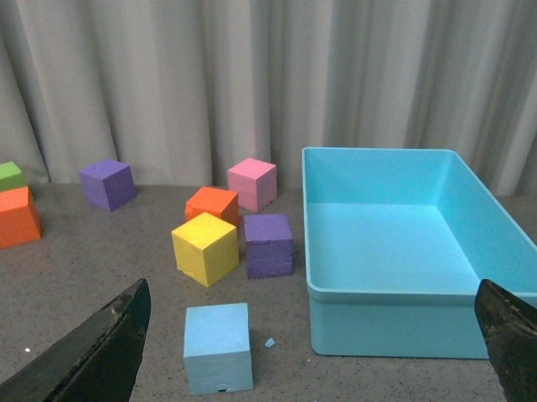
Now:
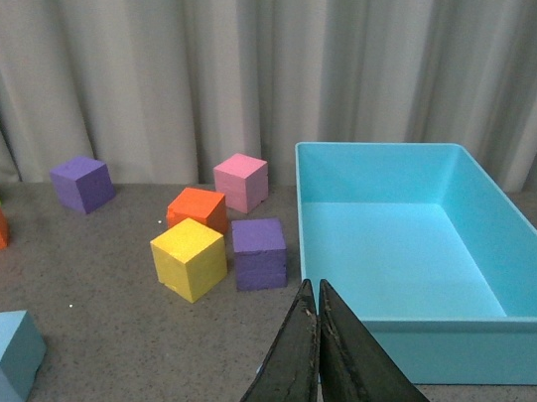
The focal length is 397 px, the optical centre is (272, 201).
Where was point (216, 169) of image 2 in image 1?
[230, 171]
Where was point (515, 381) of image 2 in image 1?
hidden
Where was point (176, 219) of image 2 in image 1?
[193, 214]
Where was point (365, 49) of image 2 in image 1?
[367, 63]
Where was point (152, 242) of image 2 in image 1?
[173, 232]
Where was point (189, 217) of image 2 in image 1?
[205, 212]
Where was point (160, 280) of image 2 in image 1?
[178, 268]
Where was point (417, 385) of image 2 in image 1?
[408, 358]
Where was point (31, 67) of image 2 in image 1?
[66, 77]
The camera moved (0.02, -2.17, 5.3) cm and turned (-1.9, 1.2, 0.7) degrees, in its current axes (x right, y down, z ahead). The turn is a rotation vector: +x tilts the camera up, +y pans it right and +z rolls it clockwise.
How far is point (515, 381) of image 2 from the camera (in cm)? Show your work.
Match in image 1: hidden, so can't triangulate
Depth ≈ 35.2 cm
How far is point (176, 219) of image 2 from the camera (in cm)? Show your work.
Match in image 1: (193, 214)
Lens distortion: small
With the camera's turn undone = (193, 214) rotated by (1.9, -1.2, -0.7) degrees = (184, 202)
Shift in y = 202 - 219 = -17 px
Pixels from centre = 202 - 201 = 1 px
Depth = (focal length × move down - pixels from centre × move ahead) / shift = (397 × (-2.17) - 1 × 5.3) / (-17) = (-861.49 - 5.3) / (-17) = -866.79 / (-17) = 51.0 cm
